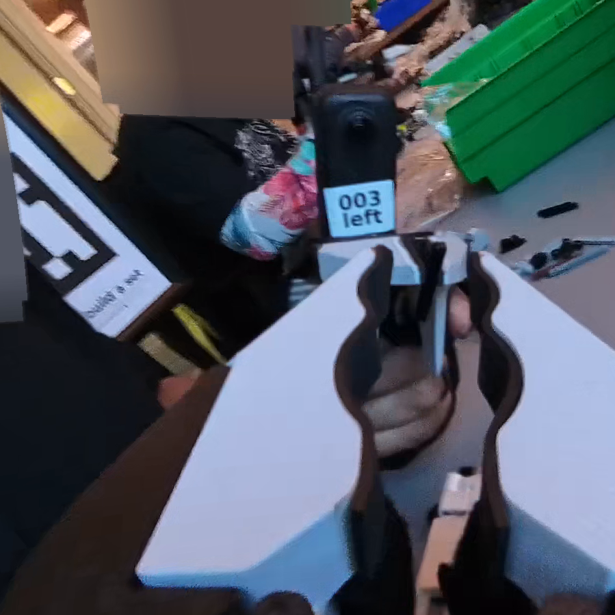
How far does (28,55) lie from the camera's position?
12.573ft

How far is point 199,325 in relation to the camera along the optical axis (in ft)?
4.50

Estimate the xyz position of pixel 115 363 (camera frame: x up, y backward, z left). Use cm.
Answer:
(-3.5, -38.0, 11.1)

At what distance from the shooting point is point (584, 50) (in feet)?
1.48

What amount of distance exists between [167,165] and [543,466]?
37.86 inches

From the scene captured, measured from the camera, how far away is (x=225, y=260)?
1.13 metres

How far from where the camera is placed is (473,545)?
0.610ft

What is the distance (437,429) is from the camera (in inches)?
11.21

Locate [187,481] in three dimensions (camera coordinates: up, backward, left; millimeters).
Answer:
(-24, -80, 15)

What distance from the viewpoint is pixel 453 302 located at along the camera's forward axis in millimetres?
248

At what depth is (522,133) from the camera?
49.5 cm

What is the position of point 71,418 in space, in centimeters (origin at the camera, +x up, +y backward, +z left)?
(-5.7, -31.8, 11.4)

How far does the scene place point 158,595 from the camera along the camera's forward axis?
0.07 metres
